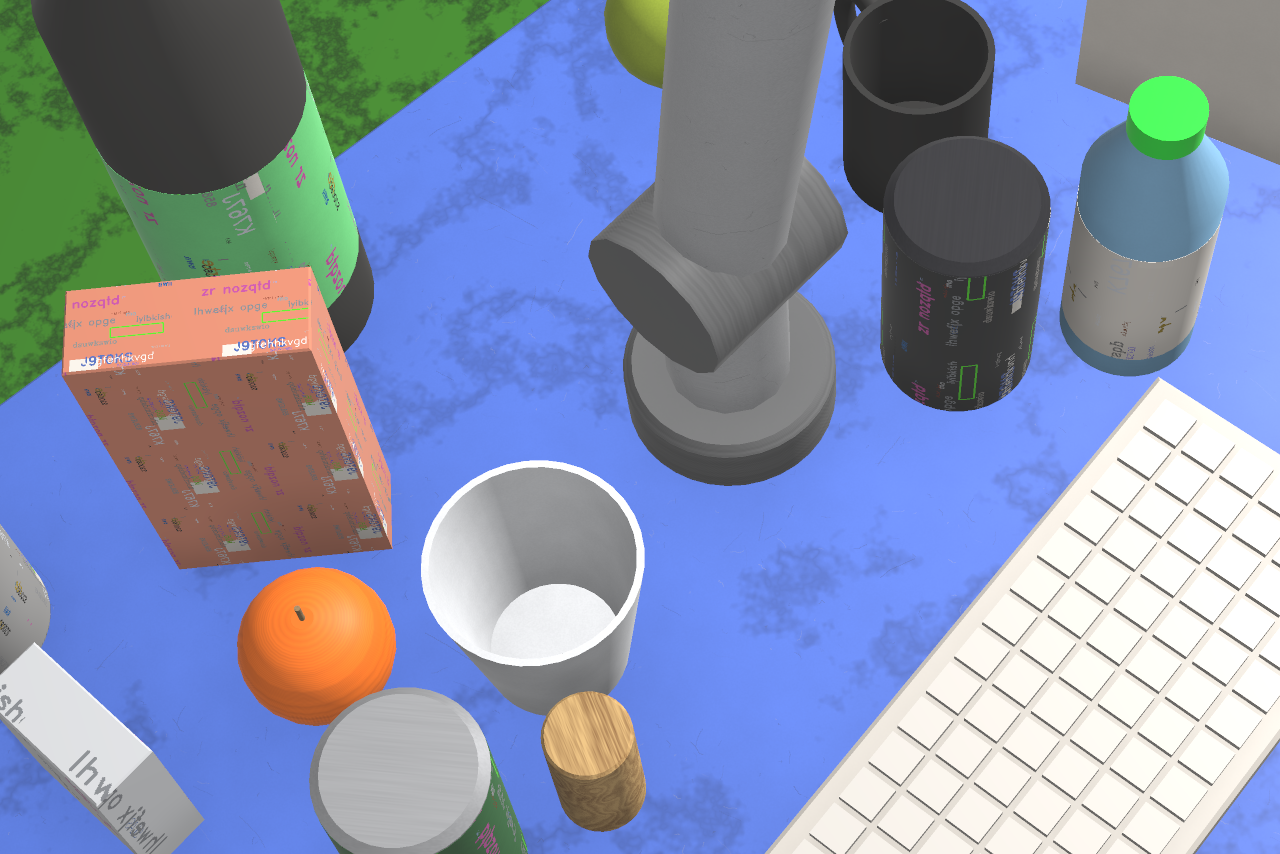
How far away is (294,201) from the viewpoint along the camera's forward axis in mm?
979

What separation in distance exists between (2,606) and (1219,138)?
0.574 meters

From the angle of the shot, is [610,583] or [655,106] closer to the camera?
[610,583]

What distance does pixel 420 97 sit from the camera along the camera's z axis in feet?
3.762

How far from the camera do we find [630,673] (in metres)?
1.004

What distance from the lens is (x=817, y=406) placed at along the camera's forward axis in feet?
3.340

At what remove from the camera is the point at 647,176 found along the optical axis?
1.116 meters

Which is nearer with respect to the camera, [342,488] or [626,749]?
[626,749]

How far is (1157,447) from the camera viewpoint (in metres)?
1.014

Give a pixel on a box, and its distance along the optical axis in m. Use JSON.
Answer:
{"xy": [231, 416], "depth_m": 0.922}

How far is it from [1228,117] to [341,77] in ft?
4.399

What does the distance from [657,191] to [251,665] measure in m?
0.255

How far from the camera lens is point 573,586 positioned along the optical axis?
1020 mm

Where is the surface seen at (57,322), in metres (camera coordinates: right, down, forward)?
(-0.529, -0.095, 2.191)

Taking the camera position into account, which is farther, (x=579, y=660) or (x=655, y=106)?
(x=655, y=106)

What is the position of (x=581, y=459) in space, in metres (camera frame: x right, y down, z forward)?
(-0.025, 0.014, 1.052)

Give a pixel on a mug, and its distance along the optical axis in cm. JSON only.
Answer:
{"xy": [909, 74], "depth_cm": 110.0}

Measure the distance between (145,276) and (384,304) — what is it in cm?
116.3

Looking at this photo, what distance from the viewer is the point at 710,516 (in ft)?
3.394
